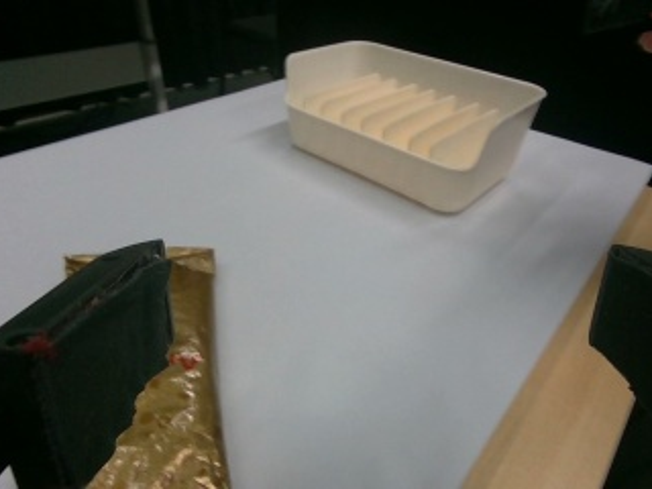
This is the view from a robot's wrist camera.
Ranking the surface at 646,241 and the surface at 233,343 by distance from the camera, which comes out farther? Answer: The surface at 646,241.
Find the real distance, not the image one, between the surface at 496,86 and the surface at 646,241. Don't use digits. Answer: Twenty-one centimetres.
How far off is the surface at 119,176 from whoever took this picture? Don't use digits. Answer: Forty-three centimetres.
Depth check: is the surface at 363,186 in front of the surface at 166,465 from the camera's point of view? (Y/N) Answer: N.
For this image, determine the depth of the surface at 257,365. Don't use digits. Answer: Twenty-six centimetres.
